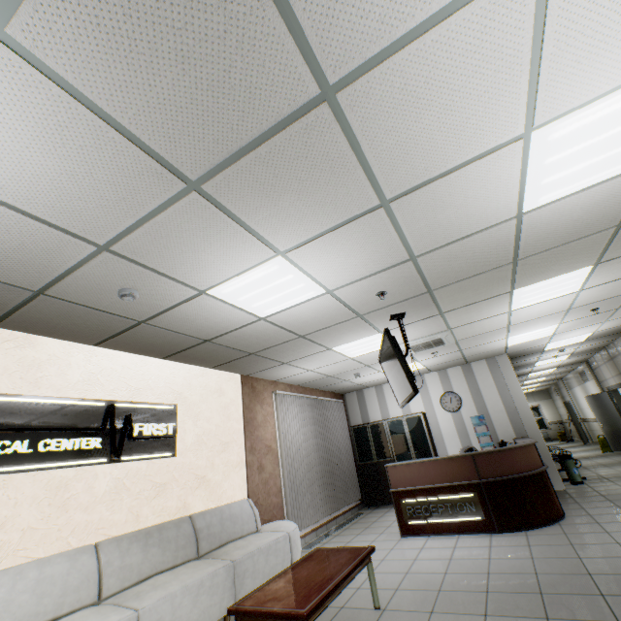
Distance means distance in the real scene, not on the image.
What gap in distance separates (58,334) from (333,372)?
17.3 feet

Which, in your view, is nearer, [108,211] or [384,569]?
[108,211]

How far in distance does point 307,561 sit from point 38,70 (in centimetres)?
456

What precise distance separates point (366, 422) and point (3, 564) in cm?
855

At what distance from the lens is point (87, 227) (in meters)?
2.22

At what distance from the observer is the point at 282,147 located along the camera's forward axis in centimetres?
188

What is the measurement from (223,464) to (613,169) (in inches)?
239

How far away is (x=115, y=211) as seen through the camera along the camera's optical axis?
212 cm

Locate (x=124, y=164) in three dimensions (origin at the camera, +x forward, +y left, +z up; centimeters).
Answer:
(183, 109, 86)

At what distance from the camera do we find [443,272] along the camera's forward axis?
366 cm

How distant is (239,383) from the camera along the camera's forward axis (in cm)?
625

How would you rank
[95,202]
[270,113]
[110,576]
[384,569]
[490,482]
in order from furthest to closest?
[490,482], [384,569], [110,576], [95,202], [270,113]

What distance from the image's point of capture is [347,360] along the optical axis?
6.64m

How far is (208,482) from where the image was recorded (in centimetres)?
487

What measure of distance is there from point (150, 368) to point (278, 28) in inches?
178

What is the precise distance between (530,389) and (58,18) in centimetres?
2537

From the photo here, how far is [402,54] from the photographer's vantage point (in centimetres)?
153

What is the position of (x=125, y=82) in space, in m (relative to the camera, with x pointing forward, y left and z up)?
(1.46, 0.87, 1.07)

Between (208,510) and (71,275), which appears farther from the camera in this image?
(208,510)

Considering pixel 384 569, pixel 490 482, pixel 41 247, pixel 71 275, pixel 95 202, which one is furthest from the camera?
pixel 490 482

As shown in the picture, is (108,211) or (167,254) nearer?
(108,211)

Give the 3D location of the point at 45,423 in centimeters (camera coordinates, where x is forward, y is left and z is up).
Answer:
(332, 284, -121)

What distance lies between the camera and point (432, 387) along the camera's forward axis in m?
9.27
